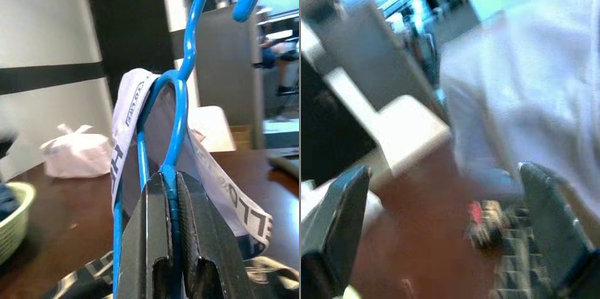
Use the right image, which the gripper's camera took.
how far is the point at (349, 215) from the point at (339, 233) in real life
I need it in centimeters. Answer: 0.8
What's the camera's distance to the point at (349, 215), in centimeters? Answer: 7.8
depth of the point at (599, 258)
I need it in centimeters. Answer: 6.9
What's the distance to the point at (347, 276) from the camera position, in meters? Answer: 0.072
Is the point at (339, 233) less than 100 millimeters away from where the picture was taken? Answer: yep
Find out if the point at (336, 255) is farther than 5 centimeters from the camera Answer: yep
